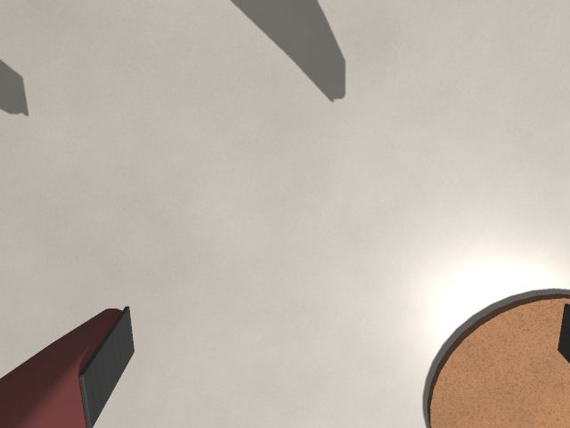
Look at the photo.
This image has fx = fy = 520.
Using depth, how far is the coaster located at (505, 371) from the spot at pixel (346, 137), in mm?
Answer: 111
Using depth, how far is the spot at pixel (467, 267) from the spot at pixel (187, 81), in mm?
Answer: 121
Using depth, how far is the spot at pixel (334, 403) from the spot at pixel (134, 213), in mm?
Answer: 109
